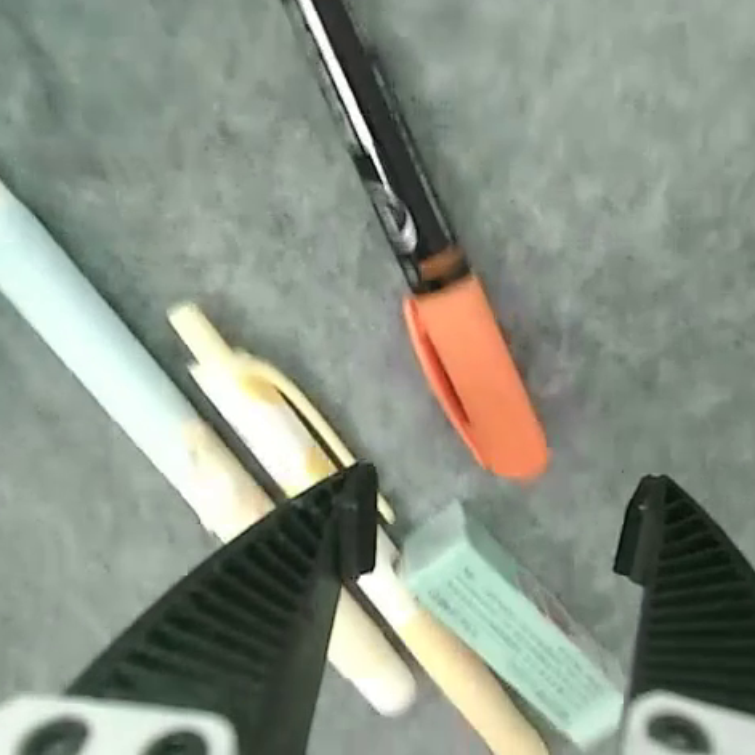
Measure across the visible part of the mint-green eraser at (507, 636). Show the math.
Physical span ~ 1.9 cm
Edges: (484, 660), (548, 595)
Apparent span = sqrt((548 - 484)**2 + (660 - 595)**2) = 91 px
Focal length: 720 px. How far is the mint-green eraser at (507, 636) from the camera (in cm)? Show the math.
Depth = focal length * physical span / apparent span = 720 * 1.9 / 91 = 15.0 cm
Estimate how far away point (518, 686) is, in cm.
14.8
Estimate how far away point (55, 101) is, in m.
0.121
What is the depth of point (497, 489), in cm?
14.8
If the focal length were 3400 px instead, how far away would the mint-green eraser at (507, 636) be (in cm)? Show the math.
Depth = focal length * physical span / apparent span = 3400 * 1.9 / 91 = 71.0 cm
